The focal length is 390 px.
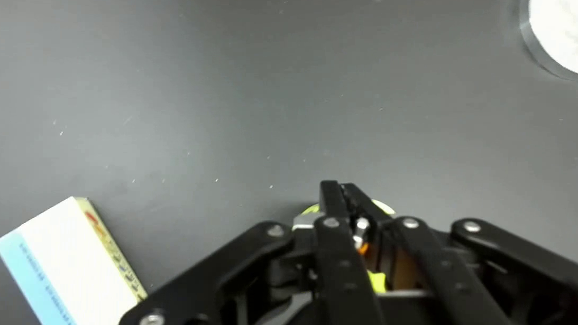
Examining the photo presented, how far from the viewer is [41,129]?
0.375m

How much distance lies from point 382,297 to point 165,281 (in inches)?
12.87

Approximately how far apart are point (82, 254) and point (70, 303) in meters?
0.040

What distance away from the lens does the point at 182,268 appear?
0.380 m

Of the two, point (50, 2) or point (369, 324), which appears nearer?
point (369, 324)

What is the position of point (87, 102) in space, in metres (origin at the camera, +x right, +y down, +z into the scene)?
(-0.204, -0.061, 0.385)

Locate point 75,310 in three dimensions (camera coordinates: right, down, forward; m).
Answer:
(-0.178, 0.124, 0.318)

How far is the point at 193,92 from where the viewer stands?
1.326 ft

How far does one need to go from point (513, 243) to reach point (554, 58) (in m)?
0.443

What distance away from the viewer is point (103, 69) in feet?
1.287

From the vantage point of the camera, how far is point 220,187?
39.6cm

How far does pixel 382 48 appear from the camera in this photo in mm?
446

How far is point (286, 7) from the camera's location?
434 millimetres

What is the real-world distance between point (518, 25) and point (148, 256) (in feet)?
1.634

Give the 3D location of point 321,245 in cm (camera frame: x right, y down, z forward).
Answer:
(0.9, 2.4, 11.0)

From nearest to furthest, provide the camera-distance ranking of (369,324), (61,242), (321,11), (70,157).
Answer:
(369,324)
(61,242)
(70,157)
(321,11)

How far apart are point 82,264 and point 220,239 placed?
126 millimetres

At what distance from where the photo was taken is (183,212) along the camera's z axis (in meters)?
0.387

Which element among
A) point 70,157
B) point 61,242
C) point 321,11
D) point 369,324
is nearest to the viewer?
point 369,324

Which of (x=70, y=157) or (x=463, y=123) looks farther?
(x=463, y=123)

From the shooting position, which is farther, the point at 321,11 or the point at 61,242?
the point at 321,11

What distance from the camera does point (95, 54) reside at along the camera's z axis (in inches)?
15.47

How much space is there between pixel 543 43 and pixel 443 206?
0.226m
